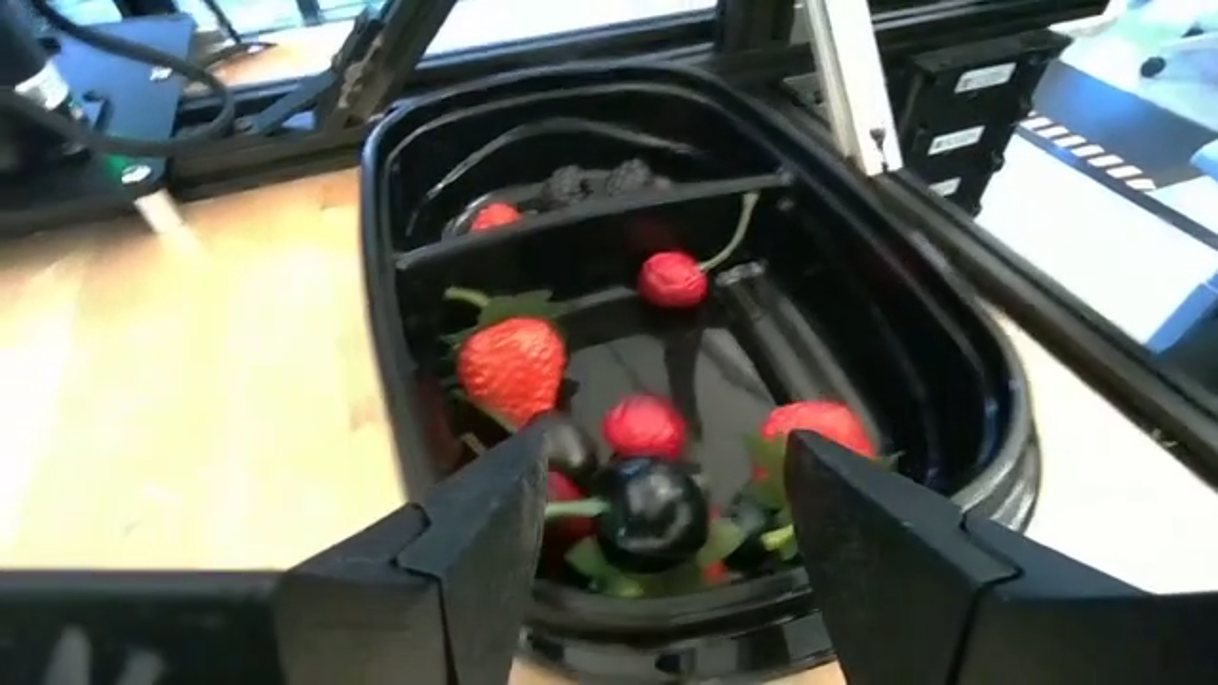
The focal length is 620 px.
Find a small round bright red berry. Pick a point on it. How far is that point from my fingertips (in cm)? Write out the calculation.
Where the fingertips would meet: at (671, 456), depth ≈ 11.0 cm
Small round bright red berry: at (674, 284), depth ≈ 22.2 cm
Forward = object depth − fingertip depth = 22.2 − 11.0 = 11.2 cm
Right of the fingertips ≈ 1.1 cm
Down from the fingertips ≈ -4.2 cm
Straight-line distance = √(forward² + right² + down²) = √(11.2² + 1.1² + (-4.2)²) = 12.0 cm
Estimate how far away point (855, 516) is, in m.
0.08
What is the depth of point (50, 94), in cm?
24.7
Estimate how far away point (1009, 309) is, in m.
0.23
